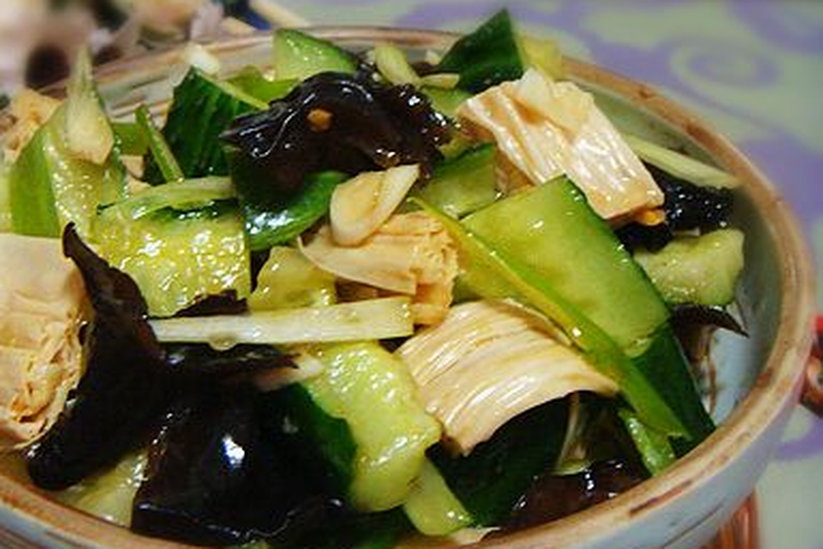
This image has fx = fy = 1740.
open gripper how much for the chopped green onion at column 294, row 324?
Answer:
0.6 cm
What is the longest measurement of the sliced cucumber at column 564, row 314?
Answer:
6.7 cm
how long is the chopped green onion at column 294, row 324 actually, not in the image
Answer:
4.6 cm
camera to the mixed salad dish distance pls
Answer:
32.8 cm
